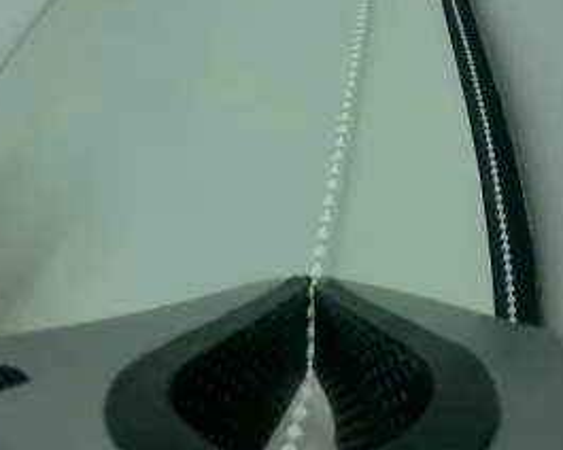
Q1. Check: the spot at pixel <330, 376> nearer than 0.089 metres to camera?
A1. No.

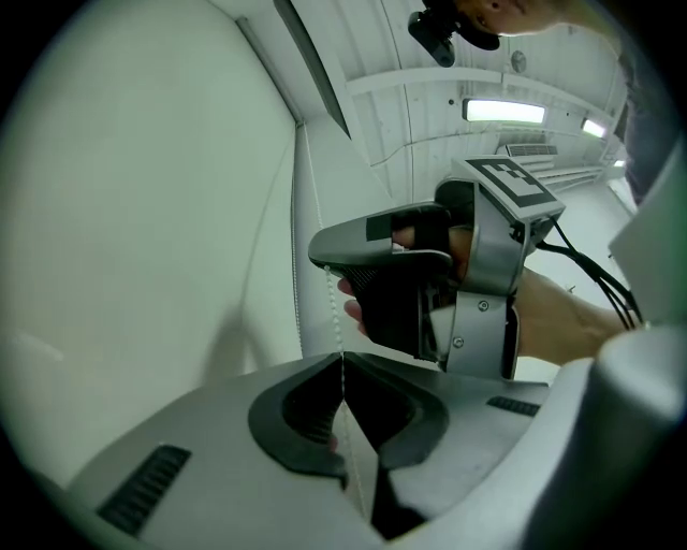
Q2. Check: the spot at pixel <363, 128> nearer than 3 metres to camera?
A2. Yes.

